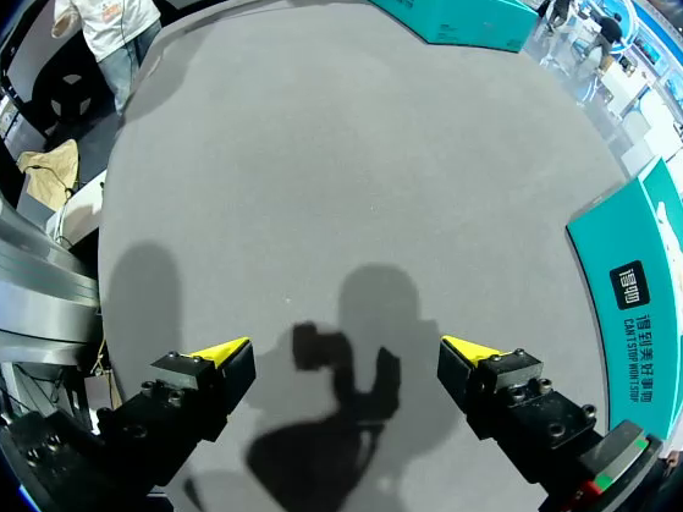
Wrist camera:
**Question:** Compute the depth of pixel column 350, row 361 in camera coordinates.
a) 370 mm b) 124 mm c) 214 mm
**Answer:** c)

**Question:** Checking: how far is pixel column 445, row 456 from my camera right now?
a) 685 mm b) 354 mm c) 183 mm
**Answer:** c)

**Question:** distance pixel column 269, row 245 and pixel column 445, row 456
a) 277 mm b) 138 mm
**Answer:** a)

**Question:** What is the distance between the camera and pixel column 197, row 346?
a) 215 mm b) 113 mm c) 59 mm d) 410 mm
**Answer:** a)

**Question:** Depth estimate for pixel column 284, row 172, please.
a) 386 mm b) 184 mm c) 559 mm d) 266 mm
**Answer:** d)

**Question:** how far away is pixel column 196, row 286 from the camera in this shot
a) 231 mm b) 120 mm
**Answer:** a)

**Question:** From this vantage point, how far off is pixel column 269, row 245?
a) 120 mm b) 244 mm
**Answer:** b)

